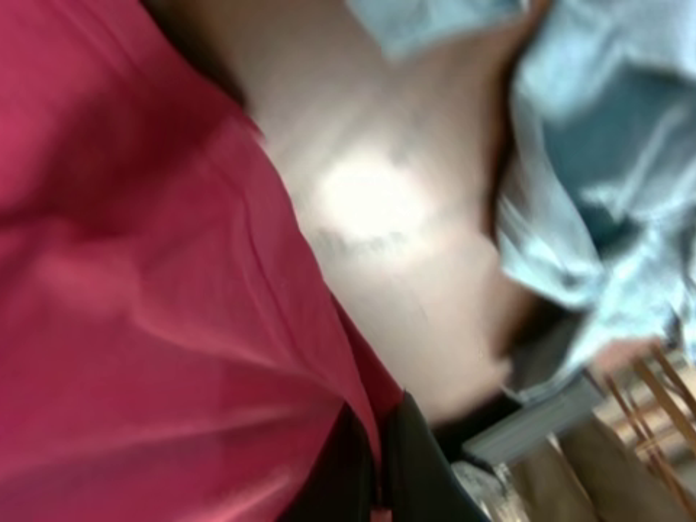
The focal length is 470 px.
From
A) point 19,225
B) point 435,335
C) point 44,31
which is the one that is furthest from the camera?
point 435,335

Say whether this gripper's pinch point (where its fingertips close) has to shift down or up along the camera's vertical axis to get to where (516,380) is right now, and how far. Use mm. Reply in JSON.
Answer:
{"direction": "down", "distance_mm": 40}

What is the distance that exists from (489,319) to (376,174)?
127 mm

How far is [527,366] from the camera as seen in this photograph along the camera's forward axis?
27.9cm

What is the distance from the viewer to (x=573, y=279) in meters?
0.202

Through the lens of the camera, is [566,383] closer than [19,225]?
No

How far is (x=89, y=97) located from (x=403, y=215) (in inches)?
4.84

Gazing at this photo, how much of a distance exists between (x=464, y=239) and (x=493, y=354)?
105mm

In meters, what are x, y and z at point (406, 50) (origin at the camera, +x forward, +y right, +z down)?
(0.158, 0.020, -0.072)

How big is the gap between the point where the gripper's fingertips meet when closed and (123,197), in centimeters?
12.0

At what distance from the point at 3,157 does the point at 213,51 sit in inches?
2.88

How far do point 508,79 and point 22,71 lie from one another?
15.9cm

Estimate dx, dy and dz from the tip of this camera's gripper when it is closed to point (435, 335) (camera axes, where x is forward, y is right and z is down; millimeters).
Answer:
(173, 45, 8)

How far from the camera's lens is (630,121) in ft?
0.573

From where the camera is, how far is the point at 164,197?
164 mm

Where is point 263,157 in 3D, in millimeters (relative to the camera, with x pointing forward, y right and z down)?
(172, -30, -37)

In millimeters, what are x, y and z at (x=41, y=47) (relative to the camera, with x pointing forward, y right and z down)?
(138, -87, -61)

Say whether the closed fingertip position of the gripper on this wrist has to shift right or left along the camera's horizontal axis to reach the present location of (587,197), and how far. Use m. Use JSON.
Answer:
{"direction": "right", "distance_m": 0.089}

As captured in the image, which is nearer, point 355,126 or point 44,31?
point 44,31

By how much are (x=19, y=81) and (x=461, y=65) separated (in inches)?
5.52

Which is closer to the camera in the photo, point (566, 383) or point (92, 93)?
point (92, 93)

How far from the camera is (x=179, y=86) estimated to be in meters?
0.151

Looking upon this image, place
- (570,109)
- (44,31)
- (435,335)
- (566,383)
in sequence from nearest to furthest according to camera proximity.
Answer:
(44,31) → (570,109) → (435,335) → (566,383)

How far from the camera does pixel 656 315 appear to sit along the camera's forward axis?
0.243 m

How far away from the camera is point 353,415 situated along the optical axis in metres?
0.082

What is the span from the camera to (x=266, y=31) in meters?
0.148

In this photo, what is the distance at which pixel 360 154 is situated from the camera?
182 millimetres
